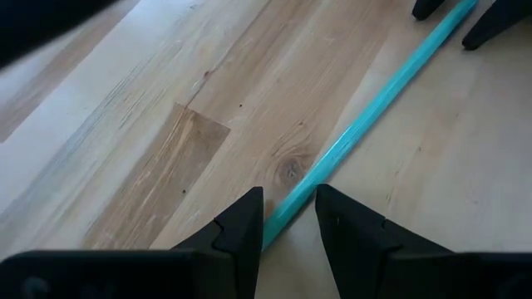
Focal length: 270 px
How far off are the gripper fingertips from the teal pen (cm)? No need to be exact.
Answer: 2 cm
